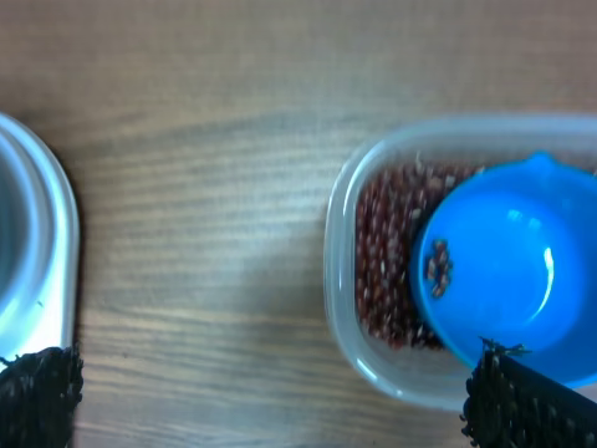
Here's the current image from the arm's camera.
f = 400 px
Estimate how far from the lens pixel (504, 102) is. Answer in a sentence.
The photo places pixel (504, 102) at a depth of 0.236 m.
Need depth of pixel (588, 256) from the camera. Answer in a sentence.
The camera is separated from pixel (588, 256) by 0.179 m.
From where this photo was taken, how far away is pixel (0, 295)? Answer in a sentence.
Relative to the camera, pixel (0, 295) sits at a depth of 0.196 m.
